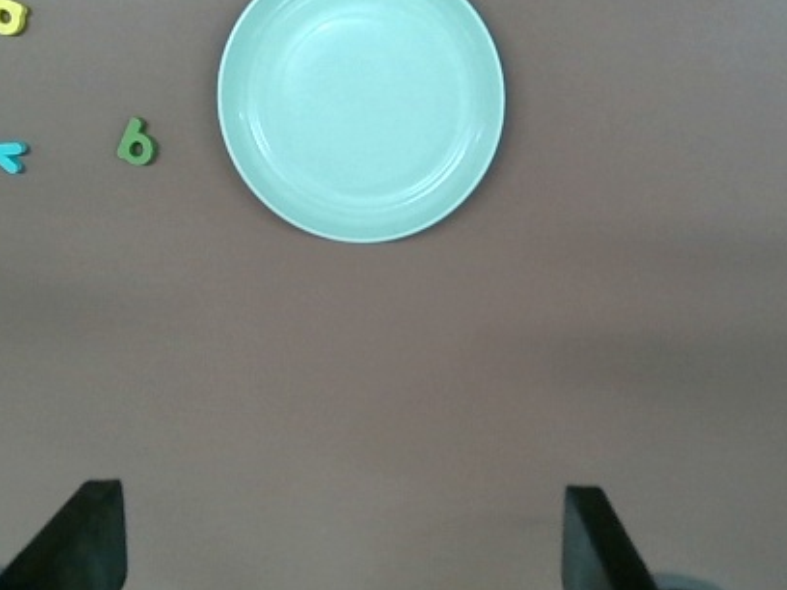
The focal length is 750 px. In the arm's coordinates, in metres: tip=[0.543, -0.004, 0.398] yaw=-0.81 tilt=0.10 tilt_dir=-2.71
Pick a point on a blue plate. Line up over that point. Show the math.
Blue plate: at (359, 68)
Where the gripper would land: (397, 199)
Offset right in the picture ≈ -0.026 m
Offset up in the picture ≈ 0.093 m
Picture right, in the arm's axes = (cos(yaw), sin(yaw)) = (cos(-0.81), sin(-0.81)) = (0.689, -0.724)
Picture up, in the arm's axes = (-sin(yaw), cos(yaw)) = (0.724, 0.689)
Move = offset right × picture right + offset up × picture up = -0.026 × (0.689, -0.724) + 0.093 × (0.724, 0.689) = (0.049, 0.083) m
Goal = tip + move = (0.543, -0.004) + (0.049, 0.083) = (0.592, 0.079) m
Length of the move = √(0.049² + 0.083²) = 0.096 m
Lined up already (within 0.02 m)? 0.096 ≥ 0.02, so no
